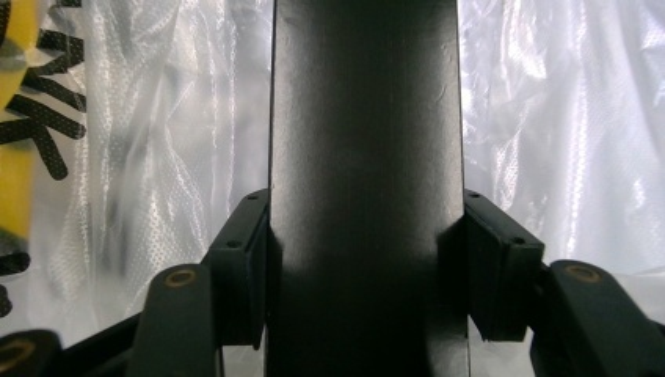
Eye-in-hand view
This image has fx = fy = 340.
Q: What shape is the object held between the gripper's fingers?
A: It is a long, flat rectangle with straight sides.
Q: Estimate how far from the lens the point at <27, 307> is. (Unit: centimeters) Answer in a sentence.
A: The range from the camera to the point at <27, 307> is 9.8 cm.
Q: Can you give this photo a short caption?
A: Gripper holding a black bar over clear plastic
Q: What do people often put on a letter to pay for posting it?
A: A postage stamp
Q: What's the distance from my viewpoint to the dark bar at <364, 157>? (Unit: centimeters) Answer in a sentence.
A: In camera coordinates, the dark bar at <364, 157> has a depth of 8.4 cm.
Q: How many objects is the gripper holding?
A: Just one.
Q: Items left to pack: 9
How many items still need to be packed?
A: There are 9 items left to pack.
